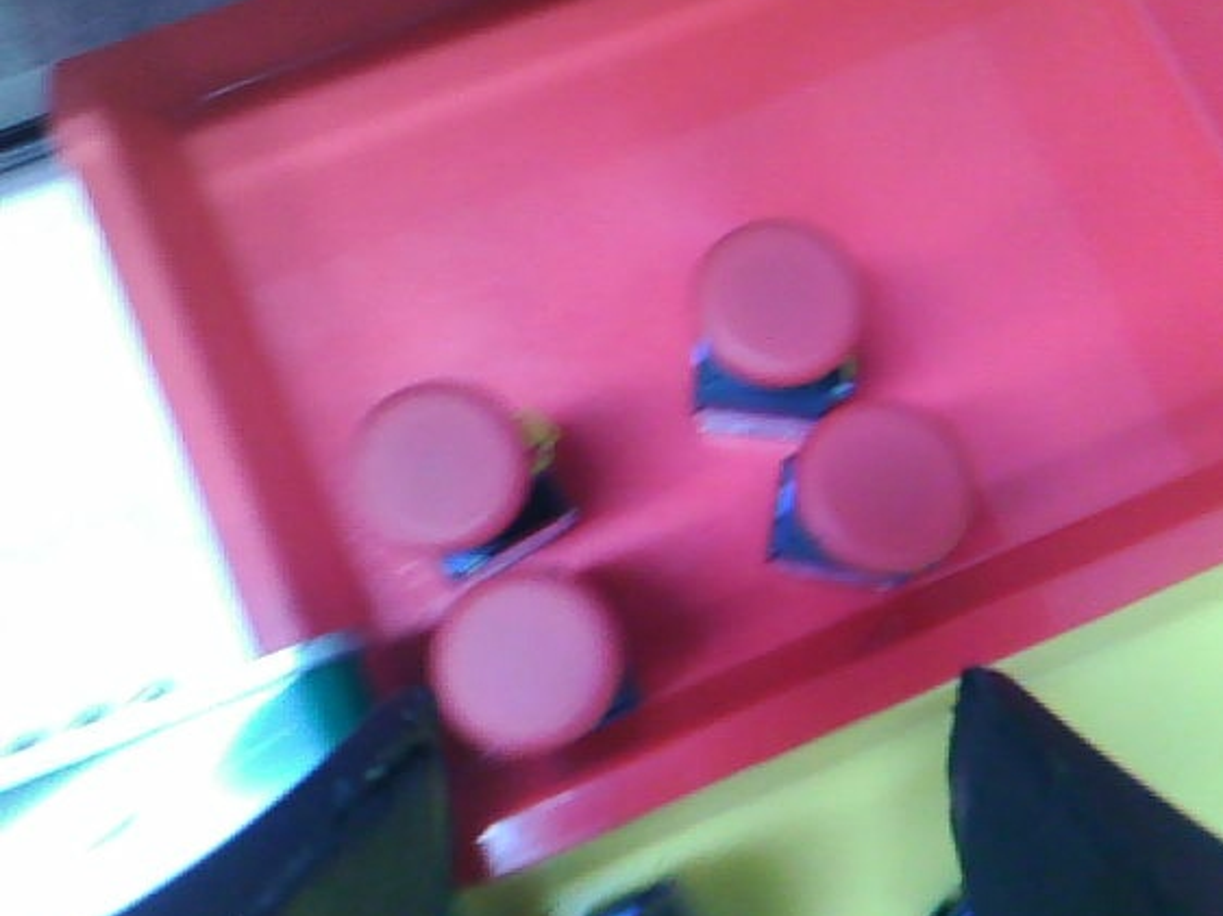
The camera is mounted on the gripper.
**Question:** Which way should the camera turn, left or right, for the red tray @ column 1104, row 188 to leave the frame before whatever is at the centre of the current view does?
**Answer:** Left.

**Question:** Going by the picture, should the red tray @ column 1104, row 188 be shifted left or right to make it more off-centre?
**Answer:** Right.

